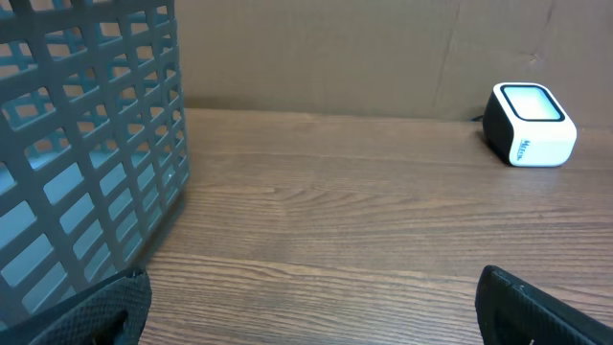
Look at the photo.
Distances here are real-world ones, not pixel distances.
(1) Q: distance between the spot at (x=457, y=126) and the spot at (x=207, y=282)?
Solution: 499 mm
(2) Find the distance between the spot at (x=361, y=168) and the camera.
Solution: 452 mm
(3) From the camera's point of view, is the spot at (x=232, y=273) or the spot at (x=447, y=176) farther away?
Solution: the spot at (x=447, y=176)
(4) Estimate depth: the spot at (x=167, y=263).
Solution: 309 mm
(5) hey which is further back, the spot at (x=207, y=282) or the spot at (x=457, y=126)
Solution: the spot at (x=457, y=126)
(6) Range to the spot at (x=81, y=240)?
Solution: 210 mm
(7) How much distance lies between the spot at (x=167, y=263) and the spot at (x=81, y=240), point to point?
Solution: 109 mm
(8) How long would a straight line from the spot at (x=447, y=176) to the spot at (x=361, y=168) be?
Solution: 120 mm
